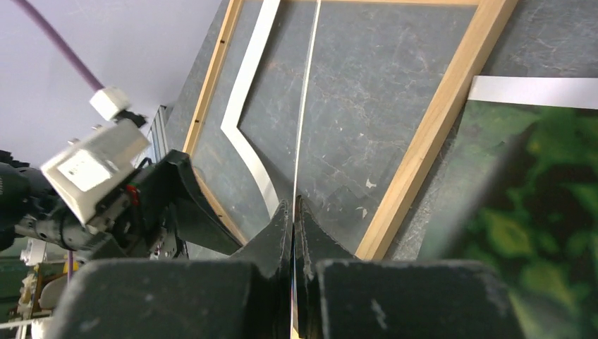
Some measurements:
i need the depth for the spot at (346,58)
12.0 inches
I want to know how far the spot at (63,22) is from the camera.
22.5 inches
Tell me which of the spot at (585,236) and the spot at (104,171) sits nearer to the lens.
the spot at (585,236)
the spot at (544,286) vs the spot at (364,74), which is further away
the spot at (364,74)
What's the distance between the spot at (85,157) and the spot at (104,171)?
0.5 inches
